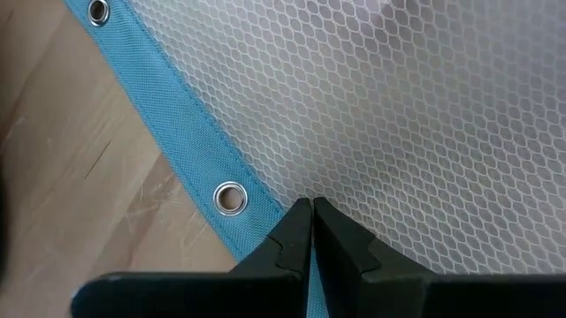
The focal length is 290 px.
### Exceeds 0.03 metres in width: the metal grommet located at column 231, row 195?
nope

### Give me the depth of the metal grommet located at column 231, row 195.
About 11.3 centimetres from the camera.

